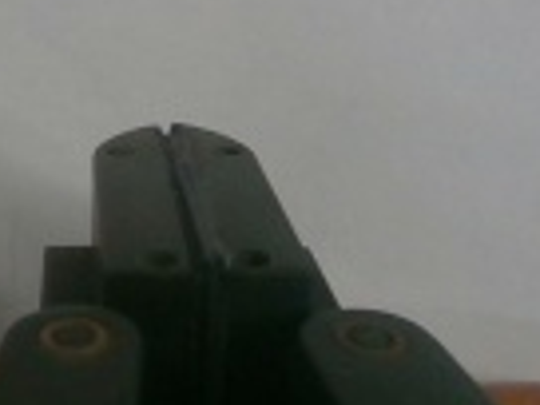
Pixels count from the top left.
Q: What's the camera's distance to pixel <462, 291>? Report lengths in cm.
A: Pixel <462, 291> is at a depth of 15.2 centimeters.
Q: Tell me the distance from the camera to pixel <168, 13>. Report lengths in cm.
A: The camera depth at pixel <168, 13> is 14.3 centimeters.
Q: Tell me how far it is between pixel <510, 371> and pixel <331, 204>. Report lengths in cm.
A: Pixel <331, 204> lies at a distance from pixel <510, 371> of about 4.0 centimeters.
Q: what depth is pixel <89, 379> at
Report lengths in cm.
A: The z-distance from the camera to pixel <89, 379> is 6.8 centimeters.
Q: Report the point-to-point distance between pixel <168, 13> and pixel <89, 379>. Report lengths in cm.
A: Taking depth into account, pixel <168, 13> and pixel <89, 379> are 8.8 centimeters apart.
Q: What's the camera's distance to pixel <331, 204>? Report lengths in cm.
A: The camera sees pixel <331, 204> at a depth of 14.8 centimeters.
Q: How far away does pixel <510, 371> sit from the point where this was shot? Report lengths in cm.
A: In camera coordinates, pixel <510, 371> has a depth of 15.3 centimeters.
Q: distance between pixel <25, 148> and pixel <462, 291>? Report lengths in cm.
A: The 3D distance between pixel <25, 148> and pixel <462, 291> comes to 7.6 centimeters.
